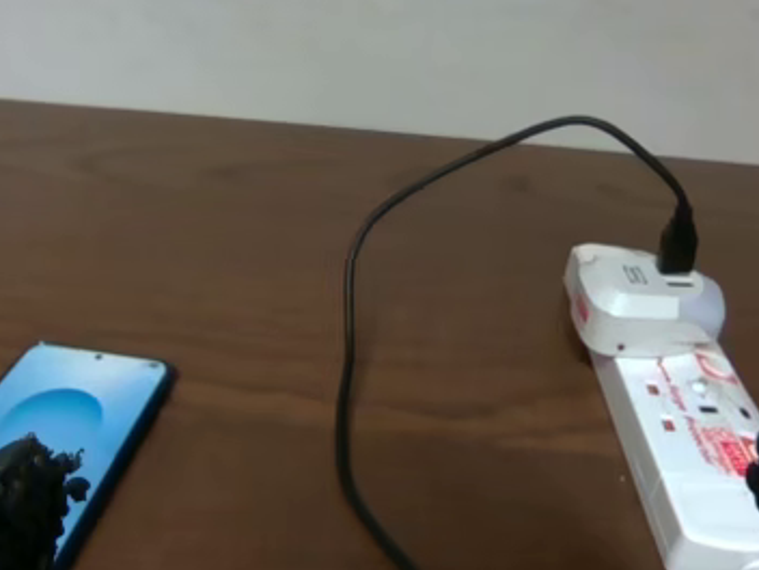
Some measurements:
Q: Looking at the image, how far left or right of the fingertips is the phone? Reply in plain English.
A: About 14 centimetres left.
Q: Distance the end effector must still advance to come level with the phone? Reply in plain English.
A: Roughly 18 centimetres ahead of the tips.
